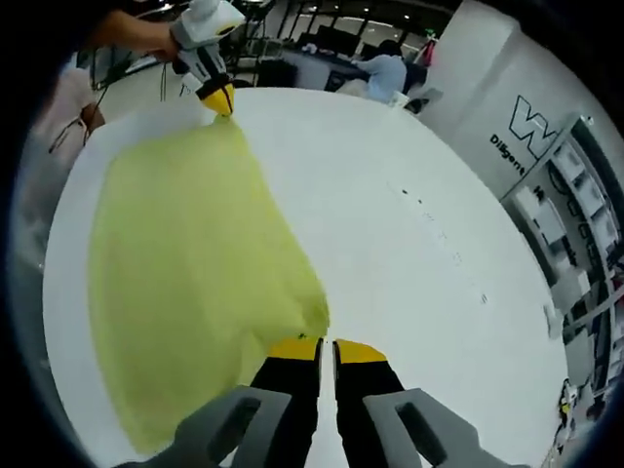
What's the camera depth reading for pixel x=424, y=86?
roughly 159.5 cm
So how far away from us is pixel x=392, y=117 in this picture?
roughly 59.6 cm
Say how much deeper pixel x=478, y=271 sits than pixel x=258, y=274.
roughly 11.3 cm
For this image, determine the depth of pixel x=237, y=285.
roughly 16.4 cm
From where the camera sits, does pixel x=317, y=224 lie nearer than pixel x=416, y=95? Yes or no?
yes
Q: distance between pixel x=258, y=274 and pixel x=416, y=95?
roughly 256.7 cm
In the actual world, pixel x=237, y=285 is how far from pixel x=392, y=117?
roughly 71.6 cm
